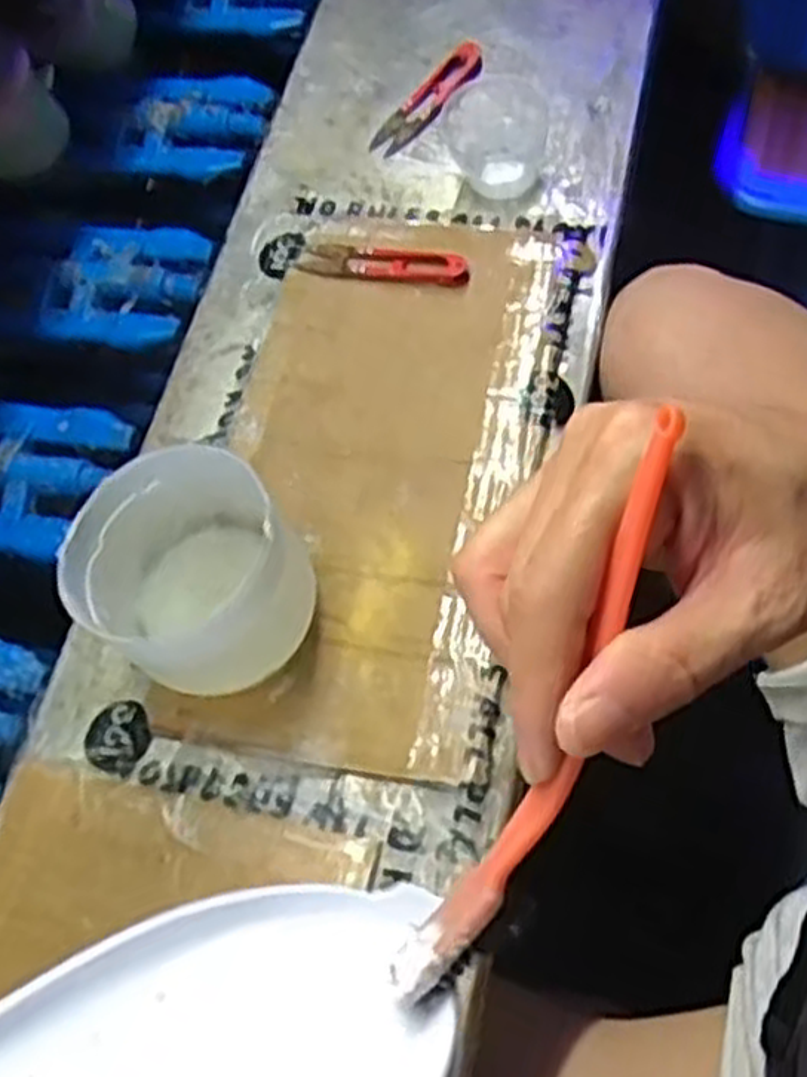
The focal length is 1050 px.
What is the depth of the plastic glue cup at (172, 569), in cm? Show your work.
Endpoints: (57, 573), (315, 573)
Actual size: about 11.9 cm
Size in the image = 315 - 57 = 258 px
Distance from the camera = focal length * actual size / size in the image = 1050 * 11.9 / 258 = 48.4 cm
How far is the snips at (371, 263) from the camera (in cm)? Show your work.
Endpoints: (294, 260), (470, 273)
Actual size: about 10.3 cm
Size in the image = sqrt((470 - 294)^2 + (273 - 260)^2) = 176 px
Distance from the camera = focal length * actual size / size in the image = 1050 * 10.3 / 176 = 61.4 cm
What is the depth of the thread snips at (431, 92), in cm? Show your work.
Endpoints: (479, 44), (373, 152)
Actual size: about 9.9 cm
Size in the image = sqrt((479 - 373)^2 + (152 - 44)^2) = 151 px
Distance from the camera = focal length * actual size / size in the image = 1050 * 9.9 / 151 = 68.8 cm
